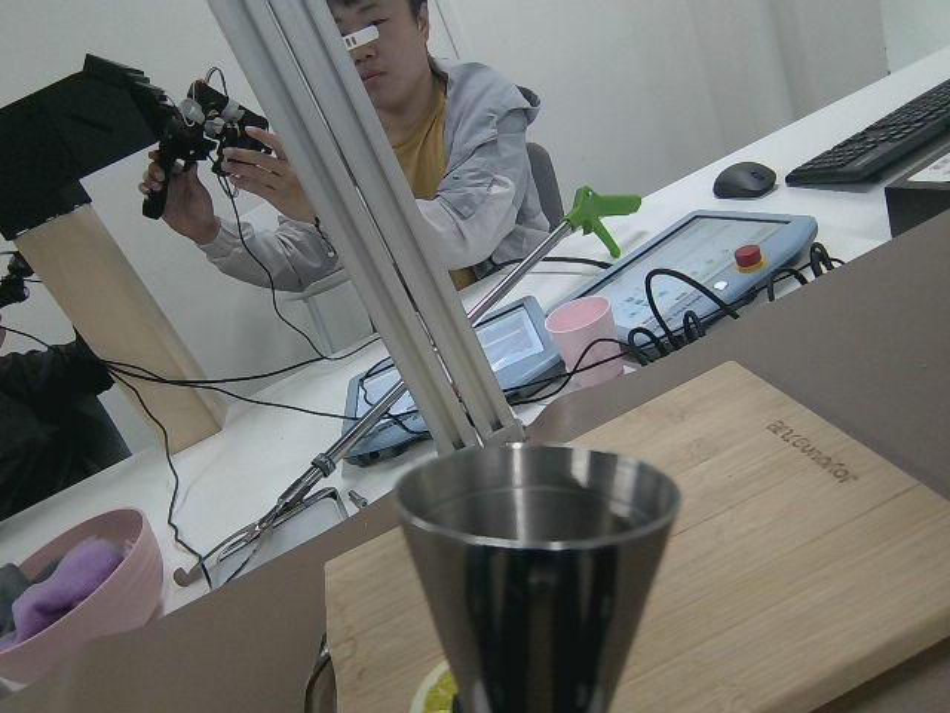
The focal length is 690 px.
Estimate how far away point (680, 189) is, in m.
1.25
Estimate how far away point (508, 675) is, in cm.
12.8
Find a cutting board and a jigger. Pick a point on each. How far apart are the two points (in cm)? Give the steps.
Cutting board: at (803, 580), depth: about 32.8 cm
Jigger: at (529, 548), depth: about 11.8 cm
Offset across the image: about 16.4 cm
Depth offset = 32.8 - 11.8 = 21.0 cm
Distance = sqrt(offset across the image^2 + depth offset^2) = sqrt(16.4^2 + 21.0^2) = 26.6 cm
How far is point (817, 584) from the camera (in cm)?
32.4
